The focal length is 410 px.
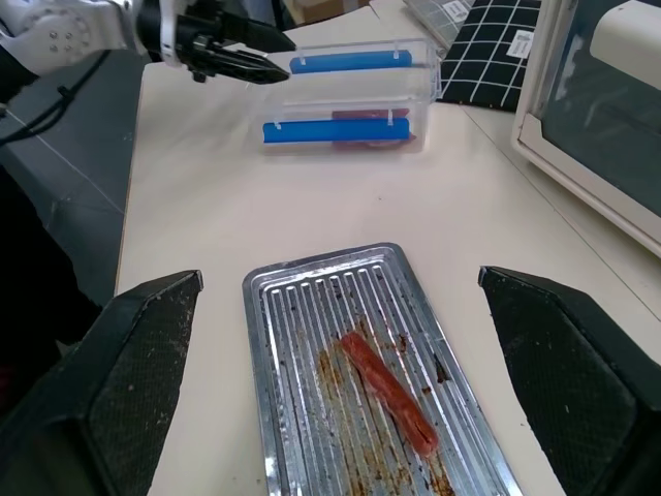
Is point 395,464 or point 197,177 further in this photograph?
point 197,177

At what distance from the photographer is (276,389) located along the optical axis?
0.28 metres

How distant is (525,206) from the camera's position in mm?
369

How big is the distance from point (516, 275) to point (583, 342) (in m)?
0.03

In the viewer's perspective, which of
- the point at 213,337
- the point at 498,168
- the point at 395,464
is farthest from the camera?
the point at 498,168

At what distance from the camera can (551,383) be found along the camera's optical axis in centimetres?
7.3

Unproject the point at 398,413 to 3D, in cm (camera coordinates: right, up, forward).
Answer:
(4.6, -10.3, 25.2)

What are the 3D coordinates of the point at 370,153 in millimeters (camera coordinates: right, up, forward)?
(51, 102, 445)

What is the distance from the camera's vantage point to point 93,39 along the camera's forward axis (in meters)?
0.36

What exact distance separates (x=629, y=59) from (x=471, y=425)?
0.755 ft

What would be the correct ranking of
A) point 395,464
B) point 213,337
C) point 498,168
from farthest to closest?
point 498,168
point 213,337
point 395,464

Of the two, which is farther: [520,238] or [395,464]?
[520,238]

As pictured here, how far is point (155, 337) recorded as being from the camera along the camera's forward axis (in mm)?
74

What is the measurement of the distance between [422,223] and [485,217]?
5.6 centimetres

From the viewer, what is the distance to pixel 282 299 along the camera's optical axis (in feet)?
1.08

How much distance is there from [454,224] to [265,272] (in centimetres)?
17.2

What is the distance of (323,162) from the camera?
0.45 m

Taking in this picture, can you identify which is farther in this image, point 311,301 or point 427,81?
point 427,81

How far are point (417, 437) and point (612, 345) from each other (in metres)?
0.20

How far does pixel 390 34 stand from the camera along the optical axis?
2.067ft

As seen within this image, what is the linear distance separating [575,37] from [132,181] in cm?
44.3

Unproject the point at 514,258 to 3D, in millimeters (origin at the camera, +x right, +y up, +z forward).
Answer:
(157, -9, 334)

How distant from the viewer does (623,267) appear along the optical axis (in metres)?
0.32
